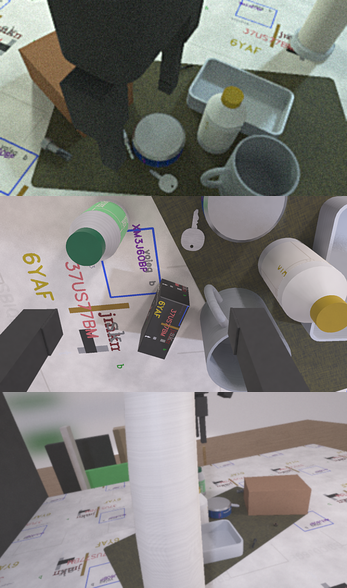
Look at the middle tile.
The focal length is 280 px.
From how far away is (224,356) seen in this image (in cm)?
38.0

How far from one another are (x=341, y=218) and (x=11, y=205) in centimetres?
37.7

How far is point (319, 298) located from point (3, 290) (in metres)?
0.372

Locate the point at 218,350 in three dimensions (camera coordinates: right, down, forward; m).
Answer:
(0.061, 0.077, 0.385)

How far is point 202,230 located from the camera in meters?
0.335

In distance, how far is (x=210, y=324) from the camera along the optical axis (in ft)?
1.092

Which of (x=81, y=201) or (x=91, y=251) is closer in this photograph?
(x=91, y=251)

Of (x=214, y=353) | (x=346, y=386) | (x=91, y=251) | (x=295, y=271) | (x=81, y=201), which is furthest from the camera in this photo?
(x=346, y=386)

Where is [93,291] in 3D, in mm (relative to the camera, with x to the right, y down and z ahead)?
(-105, -4, 374)

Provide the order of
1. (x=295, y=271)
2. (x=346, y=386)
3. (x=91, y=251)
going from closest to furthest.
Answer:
(x=91, y=251)
(x=295, y=271)
(x=346, y=386)

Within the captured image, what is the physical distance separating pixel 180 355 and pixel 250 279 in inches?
6.05

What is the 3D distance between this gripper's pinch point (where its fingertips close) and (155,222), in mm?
221

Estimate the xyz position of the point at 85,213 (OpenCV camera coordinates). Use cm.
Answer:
(-7.9, -7.2, 25.4)

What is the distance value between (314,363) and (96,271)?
34.5cm

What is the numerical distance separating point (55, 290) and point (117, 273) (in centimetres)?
8.7

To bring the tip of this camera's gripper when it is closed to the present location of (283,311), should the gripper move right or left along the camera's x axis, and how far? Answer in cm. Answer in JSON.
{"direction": "right", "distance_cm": 16.3}

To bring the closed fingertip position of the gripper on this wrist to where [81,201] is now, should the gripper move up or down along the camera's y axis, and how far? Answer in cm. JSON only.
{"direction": "up", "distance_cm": 11.8}

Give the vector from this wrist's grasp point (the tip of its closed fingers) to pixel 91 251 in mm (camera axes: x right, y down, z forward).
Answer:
(-55, -49, 104)

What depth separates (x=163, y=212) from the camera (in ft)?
1.067

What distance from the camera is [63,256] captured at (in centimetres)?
35.2

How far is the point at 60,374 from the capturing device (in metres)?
0.442

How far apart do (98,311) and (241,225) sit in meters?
0.219

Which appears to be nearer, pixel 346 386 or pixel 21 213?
pixel 21 213

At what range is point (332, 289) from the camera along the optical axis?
248 millimetres

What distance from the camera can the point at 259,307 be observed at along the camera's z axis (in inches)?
13.12

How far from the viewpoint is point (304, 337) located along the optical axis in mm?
406
